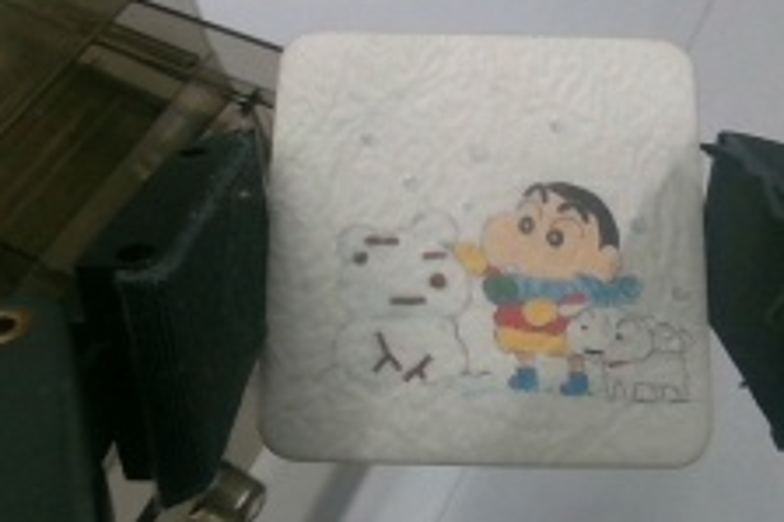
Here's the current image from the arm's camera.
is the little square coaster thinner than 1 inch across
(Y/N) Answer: N
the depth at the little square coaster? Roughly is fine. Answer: Estimated at 4 inches.
